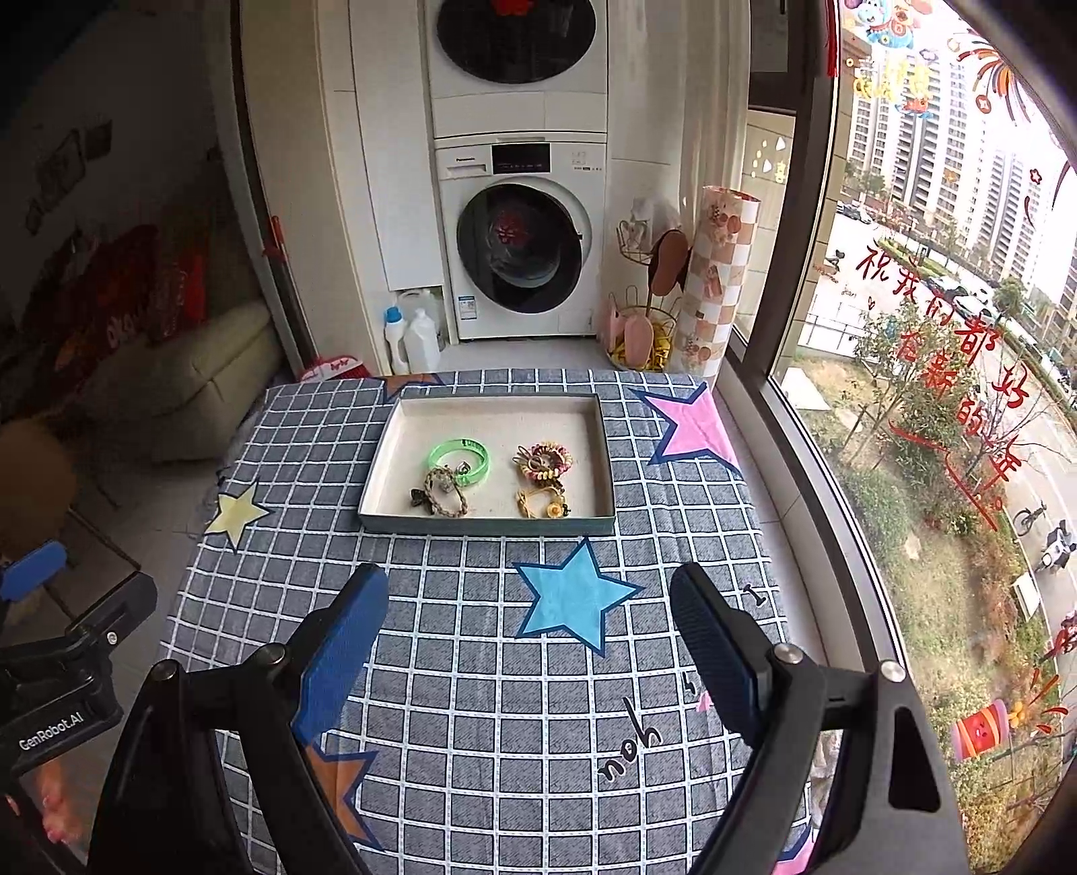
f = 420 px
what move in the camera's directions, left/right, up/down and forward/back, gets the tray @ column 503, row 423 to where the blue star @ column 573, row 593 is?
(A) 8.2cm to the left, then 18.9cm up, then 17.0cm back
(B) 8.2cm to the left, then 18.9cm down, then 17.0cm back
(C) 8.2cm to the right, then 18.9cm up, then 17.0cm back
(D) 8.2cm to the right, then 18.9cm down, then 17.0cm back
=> D
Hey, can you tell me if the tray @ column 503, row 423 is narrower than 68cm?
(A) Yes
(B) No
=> A
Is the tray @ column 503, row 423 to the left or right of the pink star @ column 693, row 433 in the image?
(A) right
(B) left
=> B
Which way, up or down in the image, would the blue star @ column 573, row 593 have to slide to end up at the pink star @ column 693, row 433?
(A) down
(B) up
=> B
